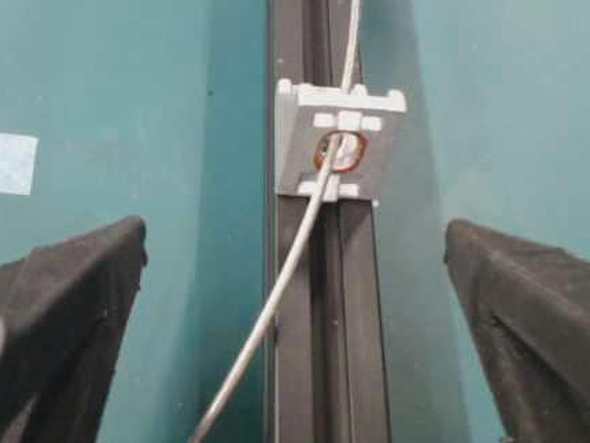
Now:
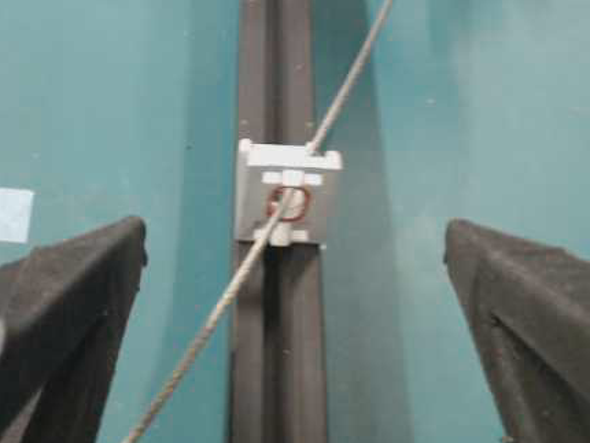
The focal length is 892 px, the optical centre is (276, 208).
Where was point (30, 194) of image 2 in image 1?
[33, 140]
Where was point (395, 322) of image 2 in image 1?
[444, 289]
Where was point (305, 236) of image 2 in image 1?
[355, 191]
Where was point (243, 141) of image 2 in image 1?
[282, 82]
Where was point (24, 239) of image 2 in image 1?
[28, 191]
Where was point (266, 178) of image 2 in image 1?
[319, 122]
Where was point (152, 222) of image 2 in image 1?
[172, 174]
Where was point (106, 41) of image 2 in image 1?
out of view
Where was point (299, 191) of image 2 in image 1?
[354, 137]
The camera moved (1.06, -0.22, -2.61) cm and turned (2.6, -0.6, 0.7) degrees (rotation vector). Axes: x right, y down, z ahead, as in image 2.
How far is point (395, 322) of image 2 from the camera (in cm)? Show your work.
Same point in image 1: (444, 289)
Lens distortion: small
Without the rotation = (444, 289) rotated by (-2.6, 0.6, -0.7) degrees = (456, 328)
Disparity in x = 456 - 395 = 61 px
Pixels from centre = 456 - 276 = 180 px
Depth = (focal length * move right - pixels from centre * move ahead) / disparity = (892 * 1.06 - 180 * (-2.61)) / 61 = (945.52 - (-469.8)) / 61 = 1415.32 / 61 = 23.2 cm
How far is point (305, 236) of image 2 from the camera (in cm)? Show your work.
Same point in image 1: (355, 191)
Lens distortion: small
Without the rotation = (355, 191) rotated by (-2.6, 0.6, -0.7) degrees = (364, 230)
Disparity in x = 364 - 305 = 59 px
Pixels from centre = 364 - 276 = 88 px
Depth = (focal length * move right - pixels from centre * move ahead) / disparity = (892 * 1.06 - 88 * (-2.61)) / 59 = (945.52 - (-229.68)) / 59 = 1175.2 / 59 = 19.9 cm
